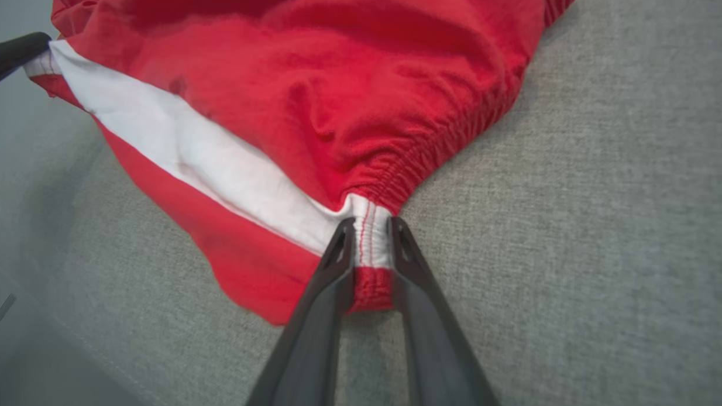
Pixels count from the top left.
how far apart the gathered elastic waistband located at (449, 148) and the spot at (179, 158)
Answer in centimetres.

Roughly 12.9 cm in a straight line.

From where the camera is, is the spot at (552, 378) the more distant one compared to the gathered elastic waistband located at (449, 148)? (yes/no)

no

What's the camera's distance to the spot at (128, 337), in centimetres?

That's 13.0 cm.

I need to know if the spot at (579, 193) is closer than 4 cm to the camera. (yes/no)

no

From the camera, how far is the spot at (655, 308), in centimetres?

About 6.9 cm.

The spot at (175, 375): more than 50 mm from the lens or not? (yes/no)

yes

